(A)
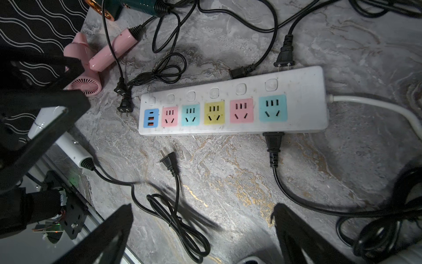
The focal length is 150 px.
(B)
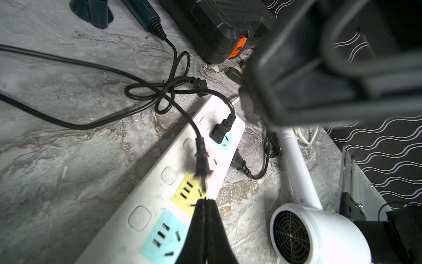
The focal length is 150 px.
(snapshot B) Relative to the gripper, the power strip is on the left.
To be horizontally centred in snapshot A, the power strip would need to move left.
